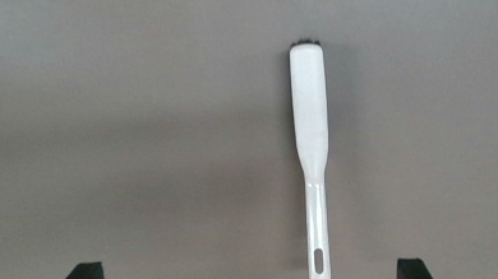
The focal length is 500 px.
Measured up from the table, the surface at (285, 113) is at 0.000 m.
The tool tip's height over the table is 0.454 m.
